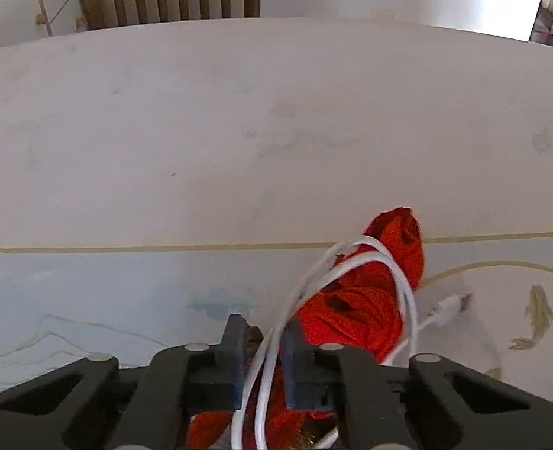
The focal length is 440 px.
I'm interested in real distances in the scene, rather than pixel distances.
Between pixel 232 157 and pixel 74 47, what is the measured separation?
277mm

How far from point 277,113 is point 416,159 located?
11.8 cm

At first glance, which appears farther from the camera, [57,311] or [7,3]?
[7,3]

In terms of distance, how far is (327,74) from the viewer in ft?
1.29

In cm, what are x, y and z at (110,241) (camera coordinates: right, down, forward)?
(-10.9, 1.1, 27.7)

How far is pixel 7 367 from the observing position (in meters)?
0.22

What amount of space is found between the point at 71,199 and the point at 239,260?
13.7 centimetres

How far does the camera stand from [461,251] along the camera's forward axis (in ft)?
0.90

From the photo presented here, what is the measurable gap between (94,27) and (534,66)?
995 mm

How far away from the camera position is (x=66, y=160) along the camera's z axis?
326 millimetres

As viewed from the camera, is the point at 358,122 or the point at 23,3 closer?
the point at 358,122

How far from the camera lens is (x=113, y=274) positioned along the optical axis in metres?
0.26

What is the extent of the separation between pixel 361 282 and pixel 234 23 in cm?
36.2

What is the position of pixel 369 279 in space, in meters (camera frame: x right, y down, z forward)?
(0.046, 0.027, 0.213)

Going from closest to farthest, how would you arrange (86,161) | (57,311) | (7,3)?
(57,311)
(86,161)
(7,3)

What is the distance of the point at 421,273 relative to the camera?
0.793 ft

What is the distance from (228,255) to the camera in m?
0.27

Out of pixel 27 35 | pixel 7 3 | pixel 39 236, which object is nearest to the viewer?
pixel 39 236

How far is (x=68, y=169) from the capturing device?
0.32 m

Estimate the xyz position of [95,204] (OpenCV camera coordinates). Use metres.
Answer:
(-0.129, -0.014, 0.298)

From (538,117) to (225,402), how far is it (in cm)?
40.7

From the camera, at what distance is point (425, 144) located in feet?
1.10

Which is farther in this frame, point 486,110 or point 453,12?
point 453,12
